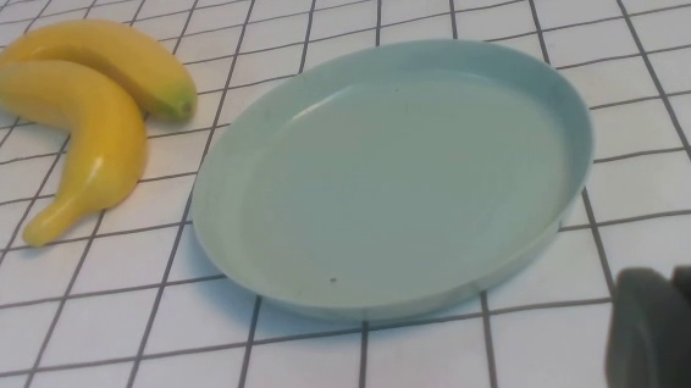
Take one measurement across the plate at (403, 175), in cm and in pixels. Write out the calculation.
True size ≈ 17.9 cm
Edge pixels: (195, 231), (591, 132)
Apparent size = √((591 − 195)² + (231 − 132)²) = 408 px
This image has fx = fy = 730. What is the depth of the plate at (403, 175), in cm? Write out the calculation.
Distance = focal length × true size / apparent size = 730 × 17.9 / 408 = 32.0 cm
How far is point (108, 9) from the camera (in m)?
0.570
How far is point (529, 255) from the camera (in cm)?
28.4
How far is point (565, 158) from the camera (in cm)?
32.6
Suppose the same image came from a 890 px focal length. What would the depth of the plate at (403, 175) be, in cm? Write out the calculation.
Distance = focal length × true size / apparent size = 890 × 17.9 / 408 = 39.0 cm
